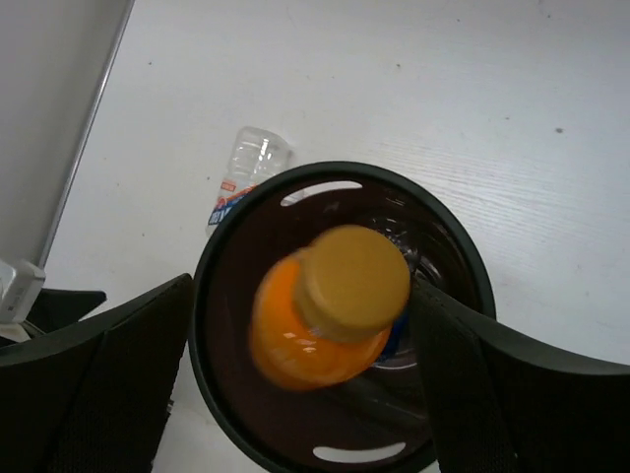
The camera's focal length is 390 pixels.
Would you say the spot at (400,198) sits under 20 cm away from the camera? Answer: No.
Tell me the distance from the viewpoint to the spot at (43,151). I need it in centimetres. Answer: Its depth is about 69.2 cm.
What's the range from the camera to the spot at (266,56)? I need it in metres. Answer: Roughly 0.570 m.
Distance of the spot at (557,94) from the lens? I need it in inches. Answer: The camera is 17.0 in from the spot at (557,94).
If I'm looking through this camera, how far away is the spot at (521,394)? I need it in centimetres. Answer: Depth: 6.5 cm.
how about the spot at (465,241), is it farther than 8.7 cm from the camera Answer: Yes.
